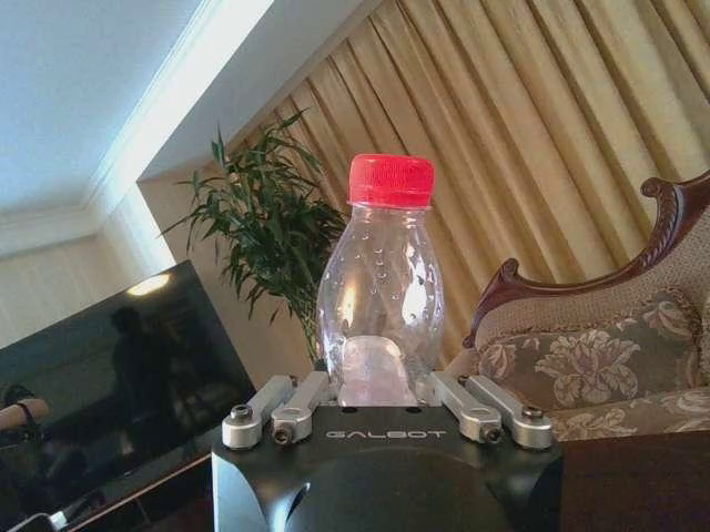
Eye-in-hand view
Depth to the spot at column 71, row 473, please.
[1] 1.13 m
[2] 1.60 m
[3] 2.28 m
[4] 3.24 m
3
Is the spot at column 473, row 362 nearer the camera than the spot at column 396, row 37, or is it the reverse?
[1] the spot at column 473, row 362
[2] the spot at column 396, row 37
1
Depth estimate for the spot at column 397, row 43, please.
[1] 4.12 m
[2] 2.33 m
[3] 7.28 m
2
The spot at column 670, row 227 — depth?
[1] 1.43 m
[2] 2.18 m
1
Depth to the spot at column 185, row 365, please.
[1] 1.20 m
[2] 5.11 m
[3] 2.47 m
3
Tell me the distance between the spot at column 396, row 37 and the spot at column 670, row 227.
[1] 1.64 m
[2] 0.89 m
1
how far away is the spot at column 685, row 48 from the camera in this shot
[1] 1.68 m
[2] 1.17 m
1
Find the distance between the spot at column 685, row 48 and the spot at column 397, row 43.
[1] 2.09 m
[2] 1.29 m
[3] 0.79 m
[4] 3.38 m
2
